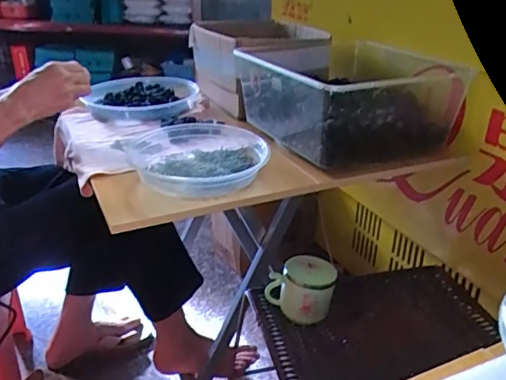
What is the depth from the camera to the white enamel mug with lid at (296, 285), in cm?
80.8
